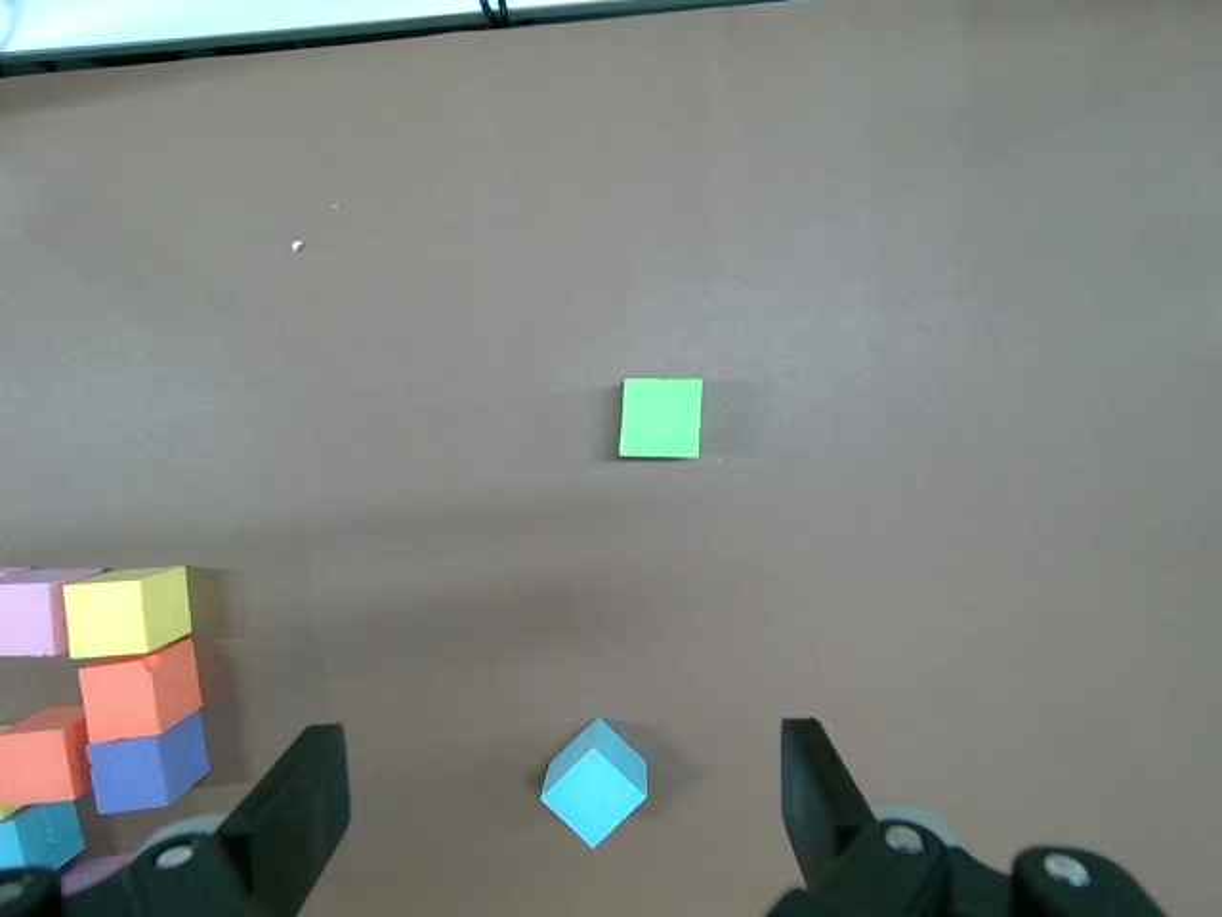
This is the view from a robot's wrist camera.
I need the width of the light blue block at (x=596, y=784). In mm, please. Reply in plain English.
About 80mm, judging by the image.
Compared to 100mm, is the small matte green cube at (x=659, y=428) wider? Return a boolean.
False
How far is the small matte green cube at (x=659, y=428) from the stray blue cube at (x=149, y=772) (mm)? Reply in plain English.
About 490mm, straight-line.
